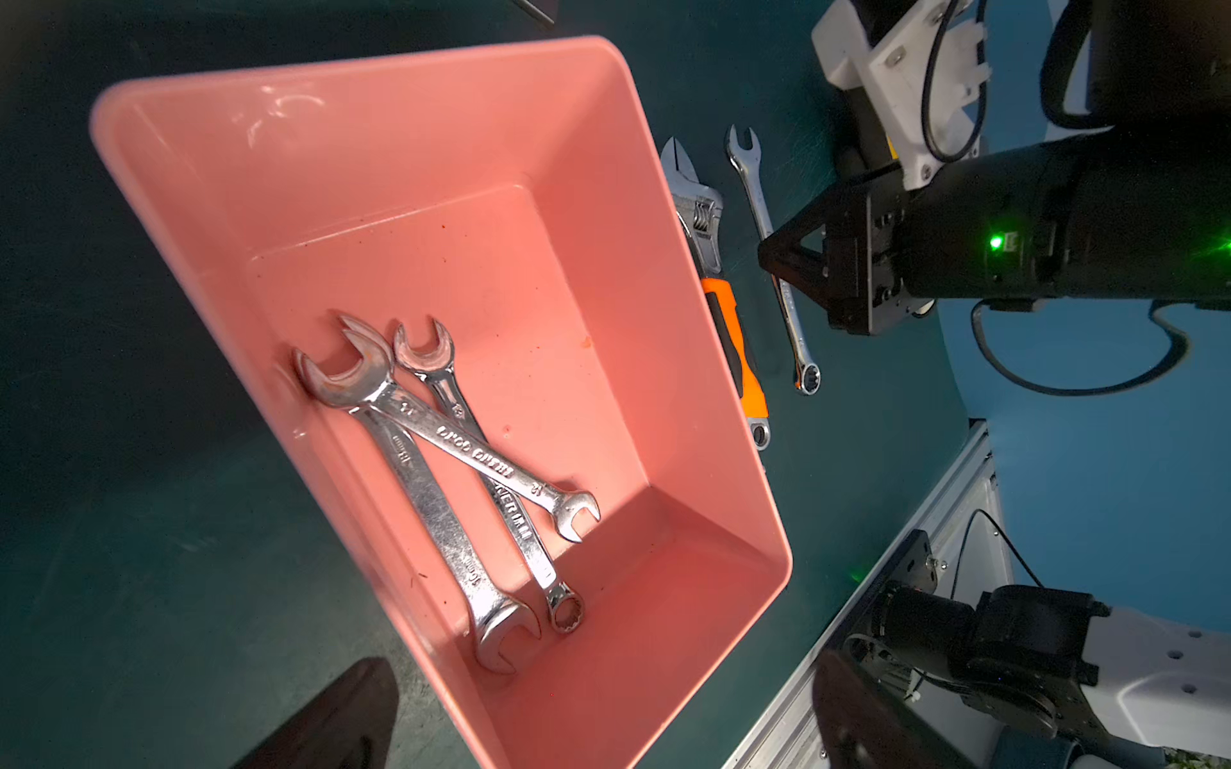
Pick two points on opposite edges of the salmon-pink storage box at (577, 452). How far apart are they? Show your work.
Physical size ≈ 24.3 cm
Edges: (333, 62), (713, 669)
Size in the image = √((713 - 333)² + (669 - 62)²) = 716 px
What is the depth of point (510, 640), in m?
0.22
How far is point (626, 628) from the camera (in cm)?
22.6
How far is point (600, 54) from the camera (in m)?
0.16
